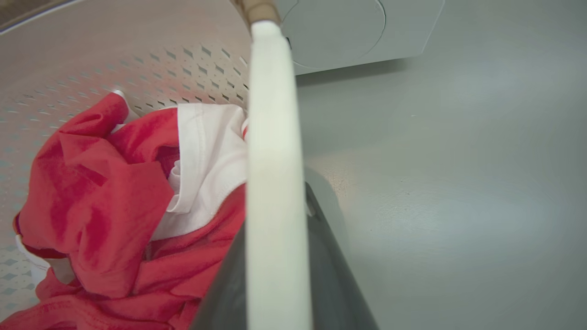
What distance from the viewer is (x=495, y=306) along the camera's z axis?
0.196 metres

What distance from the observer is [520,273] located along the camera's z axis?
0.645 ft

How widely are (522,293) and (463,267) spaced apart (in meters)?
0.055

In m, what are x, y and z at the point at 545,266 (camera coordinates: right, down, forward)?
(0.227, 0.076, 0.192)

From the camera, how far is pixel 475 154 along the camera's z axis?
22.2cm

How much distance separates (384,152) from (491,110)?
11.4 cm

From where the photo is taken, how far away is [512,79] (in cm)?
22.1

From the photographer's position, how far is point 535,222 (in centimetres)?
20.0

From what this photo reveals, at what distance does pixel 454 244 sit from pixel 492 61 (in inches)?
7.67

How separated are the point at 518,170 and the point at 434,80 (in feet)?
0.399

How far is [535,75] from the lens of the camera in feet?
0.708

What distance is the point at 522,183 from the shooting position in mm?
207

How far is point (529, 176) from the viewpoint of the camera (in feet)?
0.677

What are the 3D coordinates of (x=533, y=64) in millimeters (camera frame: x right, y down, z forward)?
(244, -120, 217)

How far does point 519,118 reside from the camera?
215 millimetres

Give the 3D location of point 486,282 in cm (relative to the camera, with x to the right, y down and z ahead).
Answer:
(17.6, 9.1, 20.1)

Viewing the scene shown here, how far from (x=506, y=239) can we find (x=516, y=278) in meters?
0.036

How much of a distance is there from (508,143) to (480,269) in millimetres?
125
